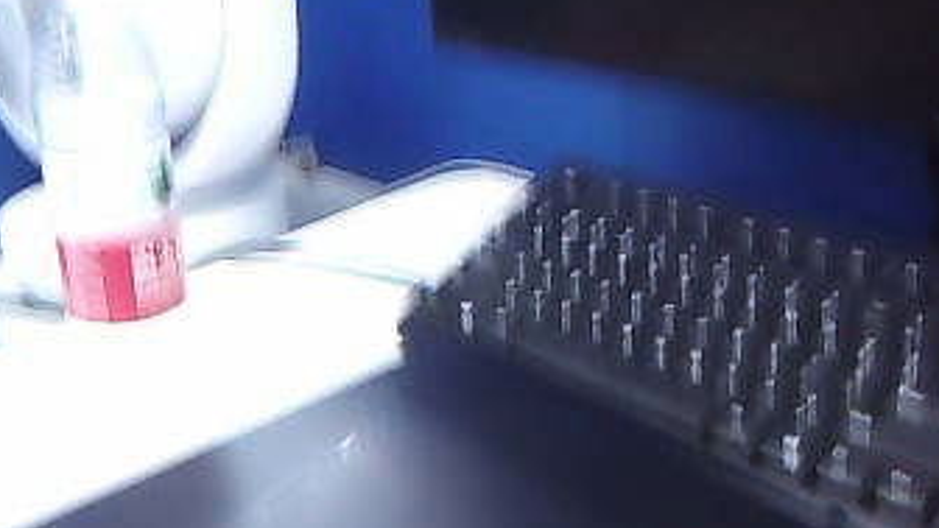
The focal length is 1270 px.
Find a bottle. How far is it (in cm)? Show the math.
Pixel: (102, 113)
Opposite edges: (42, 139), (164, 124)
Apparent span = √((164 - 42)² + (139 - 124)²) = 123 px
True span ≈ 5.8 cm
Distance from the camera = focal length × true span / apparent span = 1270 × 5.8 / 123 = 59.9 cm
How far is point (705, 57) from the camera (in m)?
0.585
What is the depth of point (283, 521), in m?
0.486
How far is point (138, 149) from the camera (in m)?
0.605
